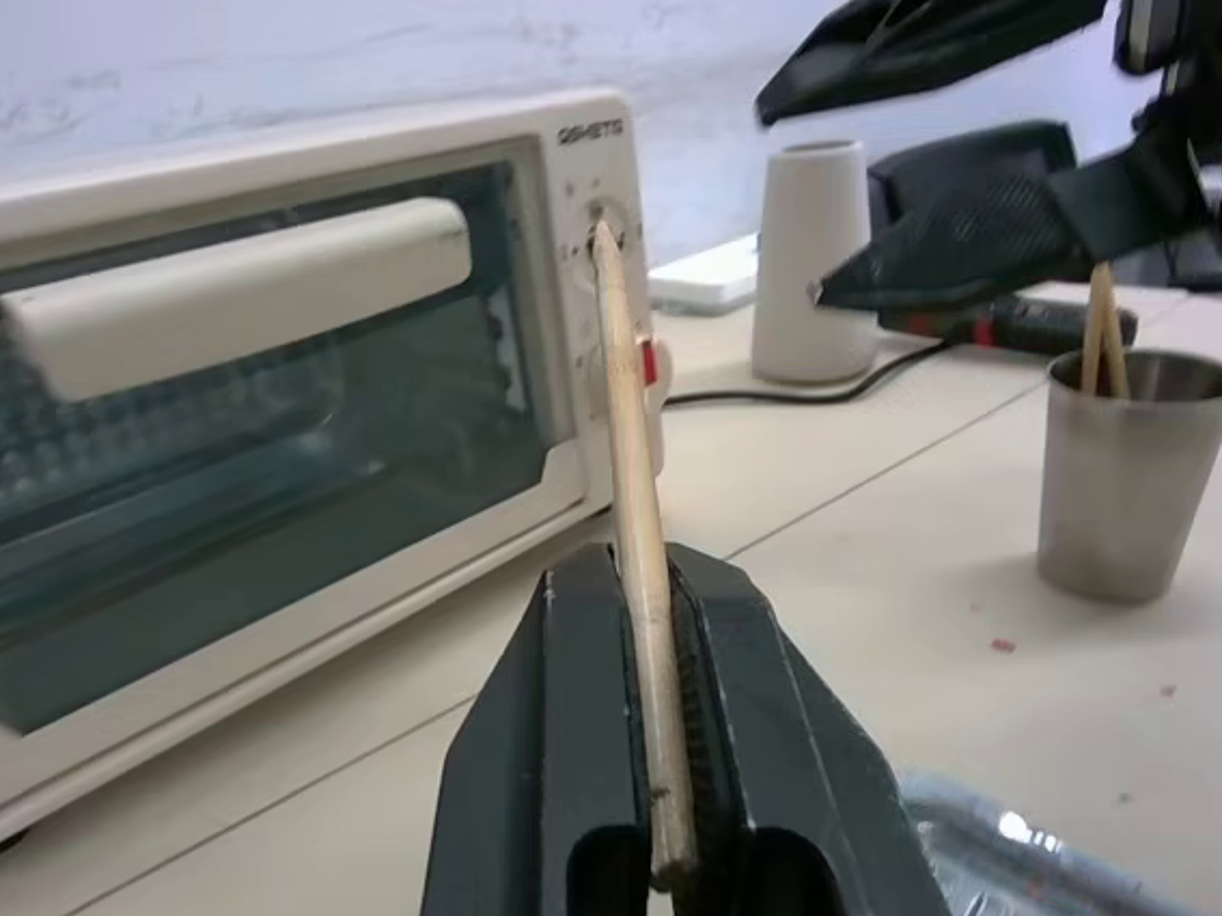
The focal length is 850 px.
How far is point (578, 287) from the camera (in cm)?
33.0
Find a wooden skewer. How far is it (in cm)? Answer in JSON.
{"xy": [626, 389], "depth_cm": 11.8}
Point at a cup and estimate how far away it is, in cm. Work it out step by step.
Position in the image: (1119, 473)
Edge pixels: (1103, 599), (1153, 350)
Apparent span = √((1153 − 1103)² + (599 − 350)²) = 254 px
Actual span ≈ 9.6 cm
Depth = focal length × actual span / apparent span = 850 × 9.6 / 254 = 32.1 cm
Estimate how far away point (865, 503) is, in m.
0.415
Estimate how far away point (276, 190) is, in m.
0.239
